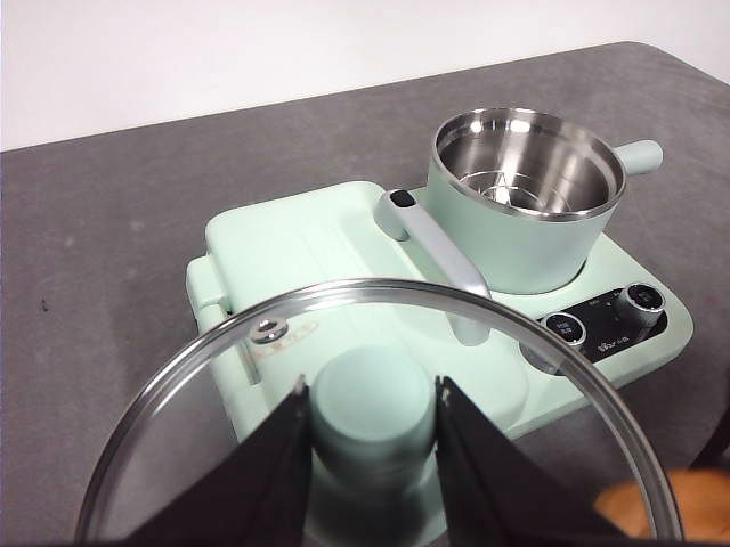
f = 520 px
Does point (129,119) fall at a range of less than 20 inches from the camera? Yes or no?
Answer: no
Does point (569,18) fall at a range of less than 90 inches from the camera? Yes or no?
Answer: yes
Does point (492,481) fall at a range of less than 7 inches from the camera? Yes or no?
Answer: yes
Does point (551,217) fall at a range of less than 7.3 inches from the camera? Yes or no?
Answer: no
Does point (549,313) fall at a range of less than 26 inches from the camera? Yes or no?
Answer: yes
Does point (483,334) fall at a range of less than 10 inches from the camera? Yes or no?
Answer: yes
